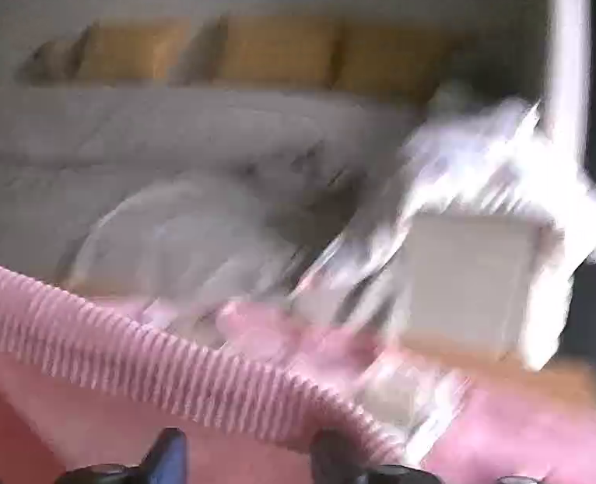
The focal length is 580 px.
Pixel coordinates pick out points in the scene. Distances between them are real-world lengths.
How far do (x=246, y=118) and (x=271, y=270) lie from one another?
77.3 cm

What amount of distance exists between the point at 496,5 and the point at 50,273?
4.777 ft

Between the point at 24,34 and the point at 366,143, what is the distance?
1.548 metres

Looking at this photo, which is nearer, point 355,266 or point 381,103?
point 355,266

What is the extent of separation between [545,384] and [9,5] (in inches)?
97.66

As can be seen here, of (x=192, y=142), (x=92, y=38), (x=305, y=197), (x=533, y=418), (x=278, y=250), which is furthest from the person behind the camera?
(x=92, y=38)

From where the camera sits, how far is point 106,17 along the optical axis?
2005mm

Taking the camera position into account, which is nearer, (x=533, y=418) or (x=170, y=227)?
(x=533, y=418)

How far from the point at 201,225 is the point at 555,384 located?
0.833m

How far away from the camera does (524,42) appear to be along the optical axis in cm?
133.3

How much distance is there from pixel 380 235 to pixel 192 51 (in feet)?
4.203

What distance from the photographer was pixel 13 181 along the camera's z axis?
4.871ft

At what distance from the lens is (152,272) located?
1.110 meters

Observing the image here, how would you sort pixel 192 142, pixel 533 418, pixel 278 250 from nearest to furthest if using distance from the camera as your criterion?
1. pixel 533 418
2. pixel 278 250
3. pixel 192 142

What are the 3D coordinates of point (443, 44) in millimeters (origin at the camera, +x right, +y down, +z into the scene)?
(433, -584, 1607)

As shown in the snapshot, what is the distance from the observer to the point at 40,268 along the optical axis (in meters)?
1.190

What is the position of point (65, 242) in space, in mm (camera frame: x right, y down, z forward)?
(-500, -6, 1187)

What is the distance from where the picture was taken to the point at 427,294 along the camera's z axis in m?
0.969

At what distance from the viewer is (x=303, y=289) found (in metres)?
1.005

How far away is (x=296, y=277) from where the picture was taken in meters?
1.030

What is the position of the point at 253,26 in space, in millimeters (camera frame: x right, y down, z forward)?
(-133, -700, 1791)

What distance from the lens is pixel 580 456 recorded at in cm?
33.9

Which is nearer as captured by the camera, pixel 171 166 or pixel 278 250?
pixel 278 250
